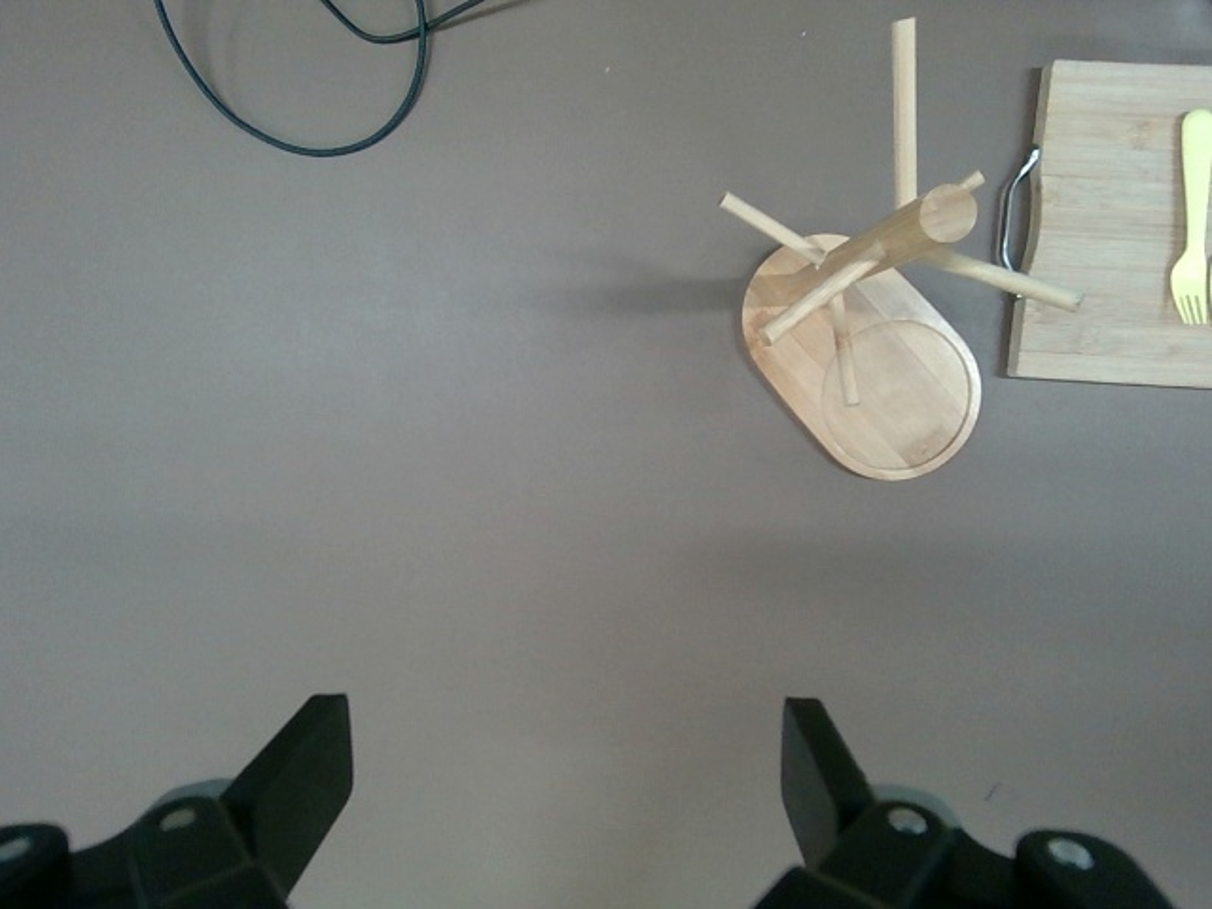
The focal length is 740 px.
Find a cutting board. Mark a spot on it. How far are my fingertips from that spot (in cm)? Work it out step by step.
Where the fingertips would meet: at (566, 740), depth ~ 16.4 cm
Cutting board: at (1108, 222), depth ~ 56.2 cm
Ahead = object depth - fingertip depth = 56.2 - 16.4 = 39.8 cm
Right of the fingertips ~ 39.4 cm
Down from the fingertips ~ -24.8 cm
Distance = sqrt(ahead**2 + right**2 + down**2) = sqrt(39.8**2 + 39.4**2 + (-24.8)**2) = 61.2 cm
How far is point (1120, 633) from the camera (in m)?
0.615
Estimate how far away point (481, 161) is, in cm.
58.5
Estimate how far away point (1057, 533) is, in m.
0.607
